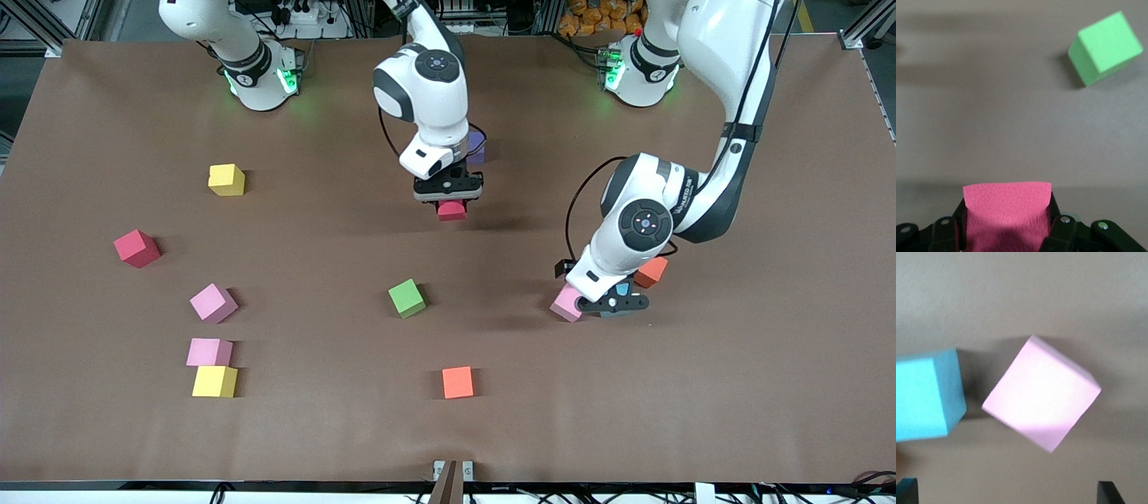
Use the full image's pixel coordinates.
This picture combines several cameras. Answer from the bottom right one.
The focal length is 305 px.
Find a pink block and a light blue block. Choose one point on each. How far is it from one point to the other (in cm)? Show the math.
Pink block: at (1043, 392), depth ≈ 21.4 cm
Light blue block: at (908, 395), depth ≈ 22.4 cm
Gap in the image plane ≈ 9.9 cm
Depth gap = 22.4 − 21.4 = 1.0 cm
Distance = √(gap in the image plane² + depth gap²) = √(9.9² + 1.0²) = 10.0 cm
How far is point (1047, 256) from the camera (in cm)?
25.0
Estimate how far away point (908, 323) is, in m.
0.270
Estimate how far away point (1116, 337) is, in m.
0.261
